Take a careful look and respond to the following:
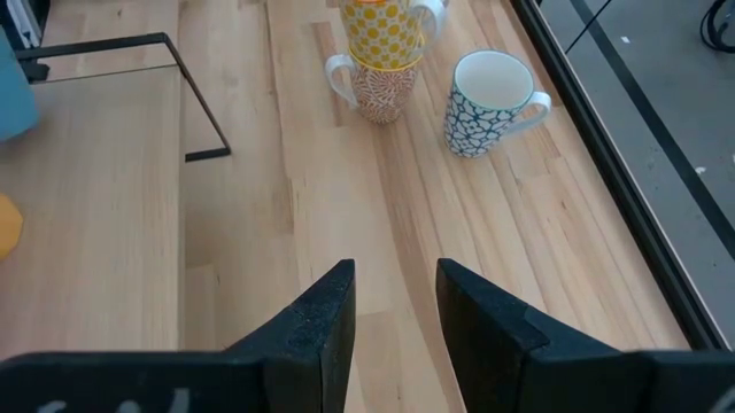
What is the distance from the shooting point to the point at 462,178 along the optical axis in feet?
1.537

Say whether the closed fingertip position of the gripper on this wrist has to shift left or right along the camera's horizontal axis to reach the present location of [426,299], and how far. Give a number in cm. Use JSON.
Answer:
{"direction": "right", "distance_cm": 5.5}

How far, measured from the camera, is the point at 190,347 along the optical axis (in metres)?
0.378

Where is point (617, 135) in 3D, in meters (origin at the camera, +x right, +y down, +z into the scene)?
(1.063, -0.318, 1.570)

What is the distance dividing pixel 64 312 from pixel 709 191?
198.8cm

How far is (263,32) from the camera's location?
0.567 m

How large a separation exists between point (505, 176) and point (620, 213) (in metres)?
0.143

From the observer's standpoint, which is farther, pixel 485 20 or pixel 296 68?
pixel 485 20

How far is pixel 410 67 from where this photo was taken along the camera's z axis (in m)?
0.409

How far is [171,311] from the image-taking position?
0.249m

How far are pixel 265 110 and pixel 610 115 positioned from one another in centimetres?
166.1

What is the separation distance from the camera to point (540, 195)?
461 mm

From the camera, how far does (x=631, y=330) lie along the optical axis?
39.6 cm

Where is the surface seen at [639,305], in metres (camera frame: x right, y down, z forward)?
(0.300, 0.104, 0.407)

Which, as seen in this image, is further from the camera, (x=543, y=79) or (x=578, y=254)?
(x=543, y=79)

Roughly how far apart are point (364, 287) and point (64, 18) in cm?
61.8

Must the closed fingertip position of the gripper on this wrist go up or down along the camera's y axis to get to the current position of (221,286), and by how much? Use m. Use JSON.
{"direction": "down", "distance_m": 0.063}

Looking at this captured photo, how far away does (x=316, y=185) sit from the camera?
0.460 metres

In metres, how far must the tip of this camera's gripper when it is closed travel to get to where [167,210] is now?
0.234

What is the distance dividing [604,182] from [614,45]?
179.7 centimetres

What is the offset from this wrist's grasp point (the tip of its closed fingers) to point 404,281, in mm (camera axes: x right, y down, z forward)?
(33, 59, 304)

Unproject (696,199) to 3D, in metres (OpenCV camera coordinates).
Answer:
(1.295, -0.047, 1.454)

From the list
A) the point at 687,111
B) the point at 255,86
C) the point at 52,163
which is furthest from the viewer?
the point at 687,111

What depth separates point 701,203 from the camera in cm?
144.4

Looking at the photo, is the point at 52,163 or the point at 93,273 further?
the point at 52,163

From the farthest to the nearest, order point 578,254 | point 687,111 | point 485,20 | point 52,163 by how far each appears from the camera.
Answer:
point 687,111
point 485,20
point 578,254
point 52,163

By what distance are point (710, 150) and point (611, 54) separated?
23.96 inches
